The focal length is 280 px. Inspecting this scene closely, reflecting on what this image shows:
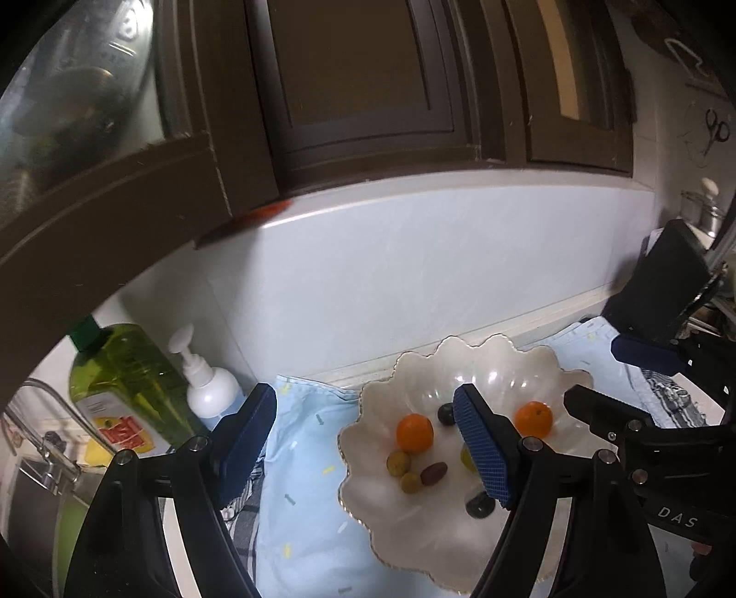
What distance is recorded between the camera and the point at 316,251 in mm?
255

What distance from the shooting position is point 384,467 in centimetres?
26.0

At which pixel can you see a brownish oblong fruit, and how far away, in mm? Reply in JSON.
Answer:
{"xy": [434, 473], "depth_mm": 247}

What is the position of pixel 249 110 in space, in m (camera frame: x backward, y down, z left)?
(-0.175, -0.167, 0.095)

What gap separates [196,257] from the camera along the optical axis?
229 millimetres

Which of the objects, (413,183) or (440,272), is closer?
(413,183)

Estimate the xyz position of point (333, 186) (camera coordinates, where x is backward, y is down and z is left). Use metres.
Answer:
(-0.281, -0.135, 0.034)

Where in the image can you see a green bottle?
(122, 382)

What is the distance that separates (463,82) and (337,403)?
1.593 ft

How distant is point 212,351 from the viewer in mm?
285

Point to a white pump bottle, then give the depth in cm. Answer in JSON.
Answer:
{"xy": [212, 391], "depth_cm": 23.9}

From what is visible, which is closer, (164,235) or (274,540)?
(164,235)

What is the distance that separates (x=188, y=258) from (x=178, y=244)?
86 millimetres

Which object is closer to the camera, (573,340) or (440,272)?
(440,272)

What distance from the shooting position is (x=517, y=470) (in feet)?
0.208

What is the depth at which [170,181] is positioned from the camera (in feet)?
0.446

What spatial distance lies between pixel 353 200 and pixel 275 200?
8.7 centimetres

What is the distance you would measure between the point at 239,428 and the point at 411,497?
0.232 meters

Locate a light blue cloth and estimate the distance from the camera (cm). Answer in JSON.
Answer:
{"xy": [304, 460], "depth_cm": 29.5}

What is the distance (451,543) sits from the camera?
18.6 cm

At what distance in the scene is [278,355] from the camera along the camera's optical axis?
0.310 meters
